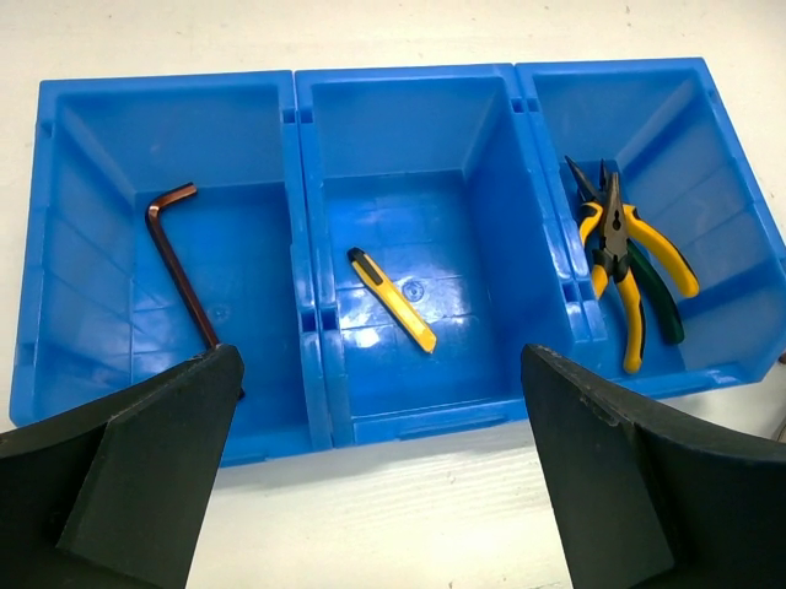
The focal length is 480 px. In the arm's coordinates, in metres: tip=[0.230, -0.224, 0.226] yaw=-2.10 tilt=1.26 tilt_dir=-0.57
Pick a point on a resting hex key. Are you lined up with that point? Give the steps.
Resting hex key: pixel (187, 190)
Where the gripper would land if it went straight down: (357, 419)
Error right in the picture ≈ -0.137 m
Error up in the picture ≈ 0.181 m
Picture right, in the arm's axes = (cos(yaw), sin(yaw)) = (cos(-2.10), sin(-2.10)) = (-0.505, -0.863)
Picture up, in the arm's axes = (-sin(yaw), cos(yaw)) = (0.863, -0.505)
Move = error right × picture right + error up × picture up = -0.137 × (-0.505, -0.863) + 0.181 × (0.863, -0.505) = (0.225, 0.027) m
Goal = tip + move = (0.230, -0.224) + (0.225, 0.027) = (0.455, -0.197) m
Length of the move = √(0.225² + 0.027²) = 0.227 m
Lined up (within 0.02 m)? 0.227 ≥ 0.02, so no
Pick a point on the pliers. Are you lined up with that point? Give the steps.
Pliers: pixel (604, 211)
Where the gripper would land if it went straight down: (357, 419)
Error right in the picture ≈ 0.197 m
Error up in the picture ≈ 0.167 m
Picture right, in the arm's axes = (cos(yaw), sin(yaw)) = (cos(-2.10), sin(-2.10)) = (-0.505, -0.863)
Picture up, in the arm's axes = (-sin(yaw), cos(yaw)) = (0.863, -0.505)
Move = error right × picture right + error up × picture up = 0.197 × (-0.505, -0.863) + 0.167 × (0.863, -0.505) = (0.045, -0.254) m
Goal = tip + move = (0.230, -0.224) + (0.045, -0.254) = (0.275, -0.478) m
Length of the move = √(0.045² + (-0.254)²) = 0.258 m
Lined up (within 0.02 m)? 0.258 ≥ 0.02, so no
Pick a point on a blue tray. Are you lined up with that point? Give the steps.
Blue tray: pixel (432, 168)
Where the gripper would land if it went straight down: (357, 419)
Error right in the picture ≈ 0.062 m
Error up in the picture ≈ 0.219 m
Picture right, in the arm's axes = (cos(yaw), sin(yaw)) = (cos(-2.10), sin(-2.10)) = (-0.505, -0.863)
Picture up, in the arm's axes = (-sin(yaw), cos(yaw)) = (0.863, -0.505)
Move = error right × picture right + error up × picture up = 0.062 × (-0.505, -0.863) + 0.219 × (0.863, -0.505) = (0.158, -0.164) m
Goal = tip + move = (0.230, -0.224) + (0.158, -0.164) = (0.388, -0.388) m
Length of the move = √(0.158² + (-0.164)²) = 0.228 m
Lined up (within 0.02 m)? 0.228 ≥ 0.02, so no
